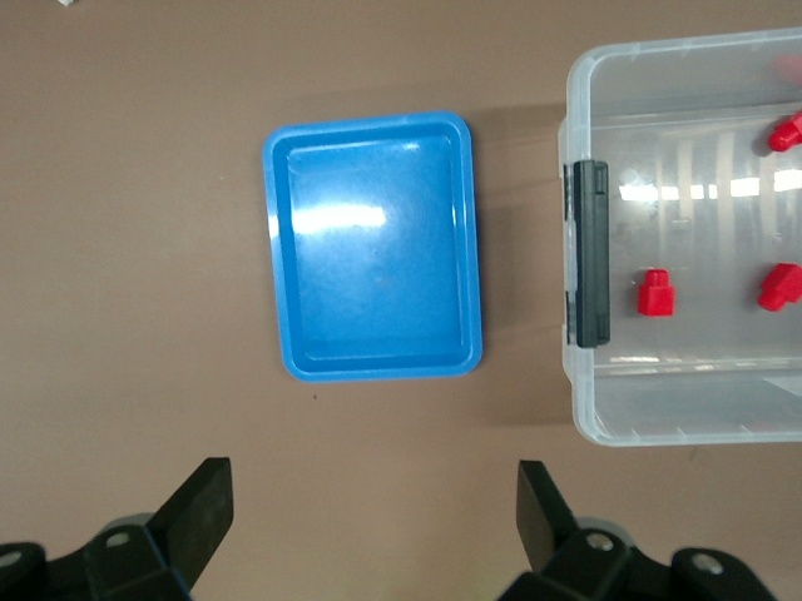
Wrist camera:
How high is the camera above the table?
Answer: about 64.7 centimetres
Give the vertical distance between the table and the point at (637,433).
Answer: about 16.7 centimetres
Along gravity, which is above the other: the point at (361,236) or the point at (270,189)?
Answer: the point at (270,189)
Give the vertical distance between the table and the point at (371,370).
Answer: about 2.2 centimetres
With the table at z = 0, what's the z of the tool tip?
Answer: about 49.4 centimetres
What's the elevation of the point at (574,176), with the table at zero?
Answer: about 17.0 centimetres
